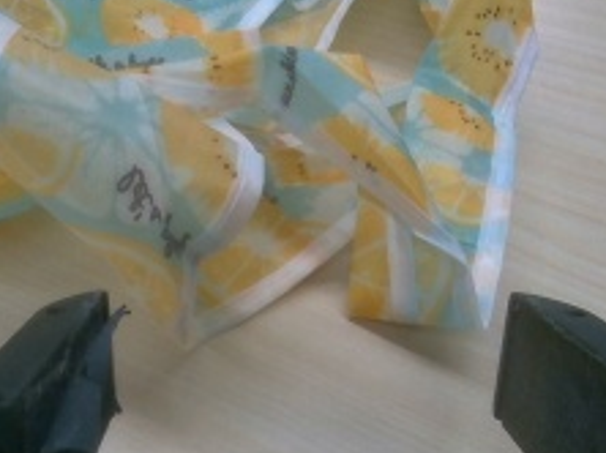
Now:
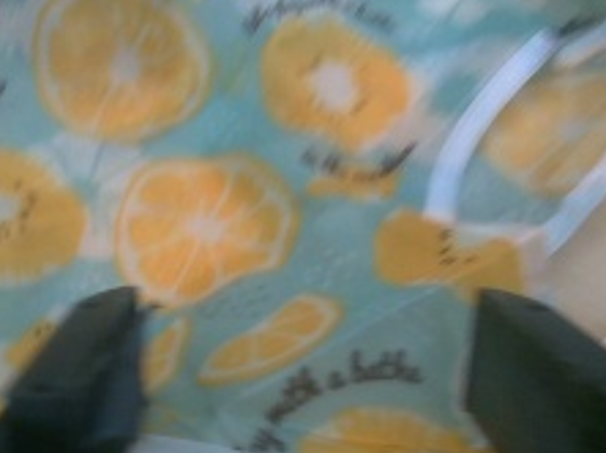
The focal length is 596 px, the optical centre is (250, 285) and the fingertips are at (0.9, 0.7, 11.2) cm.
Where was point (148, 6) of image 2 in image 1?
out of view
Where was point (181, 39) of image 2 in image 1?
[45, 4]
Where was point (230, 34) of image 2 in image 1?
[79, 1]
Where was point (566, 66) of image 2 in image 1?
[304, 9]
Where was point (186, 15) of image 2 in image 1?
out of view
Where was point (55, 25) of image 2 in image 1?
out of view
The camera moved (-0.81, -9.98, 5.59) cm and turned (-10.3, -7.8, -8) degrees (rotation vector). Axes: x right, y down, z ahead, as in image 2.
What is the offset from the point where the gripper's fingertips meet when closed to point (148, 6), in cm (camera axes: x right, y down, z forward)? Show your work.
Match in image 1: out of view, so can't triangulate
Depth ≈ 17.1 cm
Right of the camera = (x - centre x) * depth / focal length = (148 - 250) * 17.1 / 596 = -2.9 cm
Down from the camera = (y - centre y) * depth / focal length = (6 - 285) * 17.1 / 596 = -8.0 cm
From the fingertips = (right, down, depth) - fingertips = (-2.9, -8.0, 17.1) - (0.9, 0.7, 11.2) = (-3.8, -8.7, 5.9) cm
If I closed now, would that point be between the fingertips? no
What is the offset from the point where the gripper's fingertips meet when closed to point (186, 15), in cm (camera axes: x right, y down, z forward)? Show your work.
Match in image 1: out of view, so can't triangulate
Depth ≈ 17.2 cm
Right of the camera = (x - centre x) * depth / focal length = (186 - 250) * 17.2 / 596 = -1.8 cm
Down from the camera = (y - centre y) * depth / focal length = (15 - 285) * 17.2 / 596 = -7.8 cm
From the fingertips = (right, down, depth) - fingertips = (-1.8, -7.8, 17.2) - (0.9, 0.7, 11.2) = (-2.7, -8.5, 6.0) cm
If I closed now, would that point be between the fingertips? no
